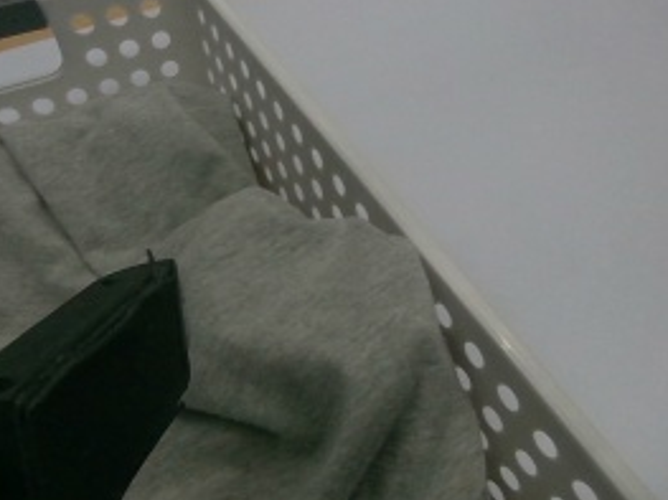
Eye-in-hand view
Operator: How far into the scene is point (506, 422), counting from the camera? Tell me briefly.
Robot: Approximately 14.9 cm.
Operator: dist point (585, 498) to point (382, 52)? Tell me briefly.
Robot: Roughly 29.0 cm.
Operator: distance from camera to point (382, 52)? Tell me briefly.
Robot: Somewhere near 34.8 cm.
